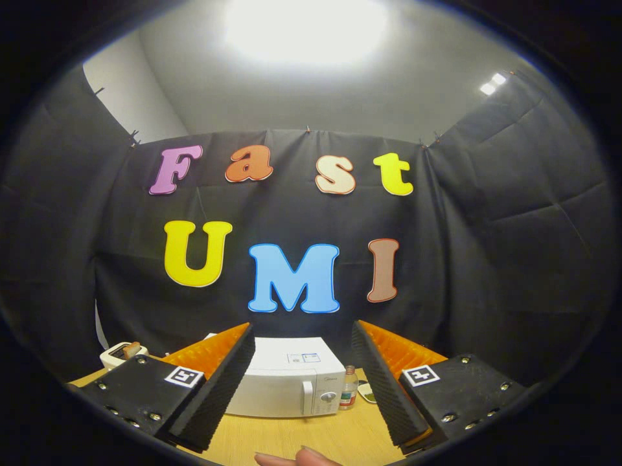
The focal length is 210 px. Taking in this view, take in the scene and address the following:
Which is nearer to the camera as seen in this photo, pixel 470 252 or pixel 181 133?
pixel 470 252

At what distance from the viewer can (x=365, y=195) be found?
0.918 meters

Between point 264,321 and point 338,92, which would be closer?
point 264,321

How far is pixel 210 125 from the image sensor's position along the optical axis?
87.66 inches

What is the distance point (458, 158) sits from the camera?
0.822 metres

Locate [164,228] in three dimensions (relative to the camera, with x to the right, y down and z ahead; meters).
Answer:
(-0.635, -0.028, 0.771)

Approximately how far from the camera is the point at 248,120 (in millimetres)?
2198

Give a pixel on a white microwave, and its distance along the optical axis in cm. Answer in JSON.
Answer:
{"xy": [288, 385], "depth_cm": 37.2}

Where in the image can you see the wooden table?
(300, 437)

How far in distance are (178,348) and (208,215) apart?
68.4 cm

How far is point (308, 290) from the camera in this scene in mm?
754

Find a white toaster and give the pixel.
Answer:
(122,354)

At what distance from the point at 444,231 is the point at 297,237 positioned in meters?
0.677

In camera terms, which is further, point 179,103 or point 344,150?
point 179,103

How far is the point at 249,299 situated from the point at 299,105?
2293 mm

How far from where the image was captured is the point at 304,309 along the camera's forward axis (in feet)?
2.402

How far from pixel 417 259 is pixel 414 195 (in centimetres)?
35.6

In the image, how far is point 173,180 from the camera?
2.811 feet

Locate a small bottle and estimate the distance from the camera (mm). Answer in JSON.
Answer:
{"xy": [348, 388], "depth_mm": 403}

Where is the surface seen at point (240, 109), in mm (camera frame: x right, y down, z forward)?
(-814, -1702, 2013)

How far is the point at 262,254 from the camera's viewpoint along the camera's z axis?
2.562 ft
